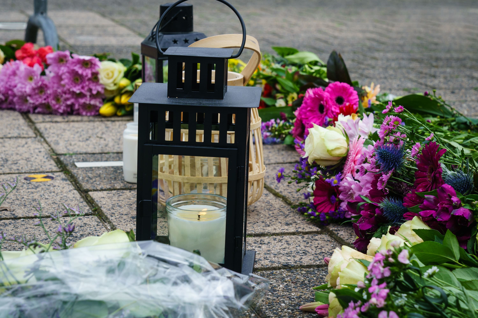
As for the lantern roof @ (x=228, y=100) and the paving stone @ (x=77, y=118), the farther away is the paving stone.
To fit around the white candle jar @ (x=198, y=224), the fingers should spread 0.09 m.
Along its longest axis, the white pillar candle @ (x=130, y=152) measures 0.12 m.
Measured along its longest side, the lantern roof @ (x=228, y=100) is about 0.18 m.
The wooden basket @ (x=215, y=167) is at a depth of 1.30 m.
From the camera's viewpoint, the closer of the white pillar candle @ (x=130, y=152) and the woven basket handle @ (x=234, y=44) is the woven basket handle.
